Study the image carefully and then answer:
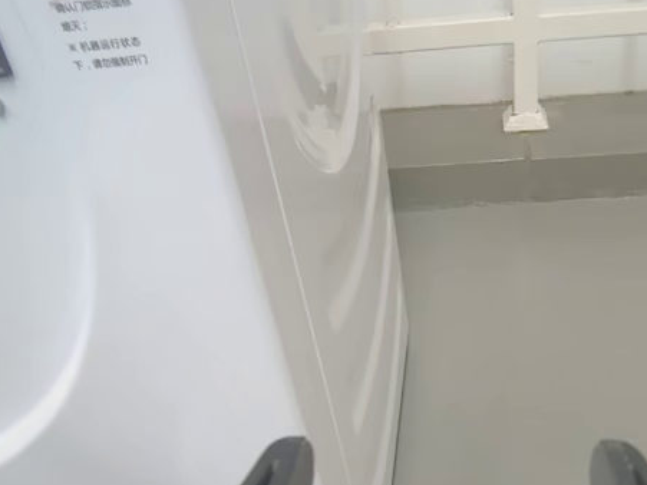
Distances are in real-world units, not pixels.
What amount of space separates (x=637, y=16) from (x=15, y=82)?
1.038 metres

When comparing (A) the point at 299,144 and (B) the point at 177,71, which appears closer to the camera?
(B) the point at 177,71

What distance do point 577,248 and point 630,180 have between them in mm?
181

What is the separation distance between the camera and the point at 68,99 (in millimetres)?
311

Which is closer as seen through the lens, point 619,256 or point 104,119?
point 104,119

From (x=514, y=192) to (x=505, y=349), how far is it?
378 millimetres

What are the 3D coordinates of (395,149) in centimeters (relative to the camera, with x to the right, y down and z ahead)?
(11.4, -14.4, 118.6)

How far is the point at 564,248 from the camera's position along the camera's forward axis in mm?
993

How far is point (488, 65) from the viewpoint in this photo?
1230 millimetres

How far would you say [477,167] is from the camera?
112.0 cm

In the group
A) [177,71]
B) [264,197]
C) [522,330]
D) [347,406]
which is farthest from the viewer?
[522,330]

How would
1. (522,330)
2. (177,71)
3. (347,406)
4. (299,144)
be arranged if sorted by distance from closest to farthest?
1. (177,71)
2. (299,144)
3. (347,406)
4. (522,330)

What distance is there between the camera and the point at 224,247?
0.331 meters

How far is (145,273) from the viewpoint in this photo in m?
0.343

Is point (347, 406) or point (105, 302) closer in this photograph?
point (105, 302)

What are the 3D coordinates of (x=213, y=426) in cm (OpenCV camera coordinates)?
(-6.1, 9.9, 38.8)

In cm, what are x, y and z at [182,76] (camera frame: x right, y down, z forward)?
(-5.2, -6.0, 29.7)

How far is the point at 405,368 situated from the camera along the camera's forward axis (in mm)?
819

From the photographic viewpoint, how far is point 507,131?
1.187m

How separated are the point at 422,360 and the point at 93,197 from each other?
561mm

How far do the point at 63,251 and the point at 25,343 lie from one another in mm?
70

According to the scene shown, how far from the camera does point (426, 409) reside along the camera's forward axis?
75.2 cm

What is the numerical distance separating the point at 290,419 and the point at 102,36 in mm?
194
